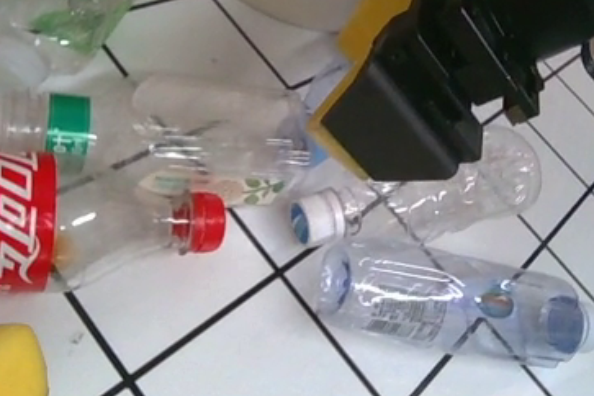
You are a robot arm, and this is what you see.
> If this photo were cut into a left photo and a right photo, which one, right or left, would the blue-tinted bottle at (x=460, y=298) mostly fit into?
right
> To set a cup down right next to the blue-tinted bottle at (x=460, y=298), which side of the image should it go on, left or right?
right
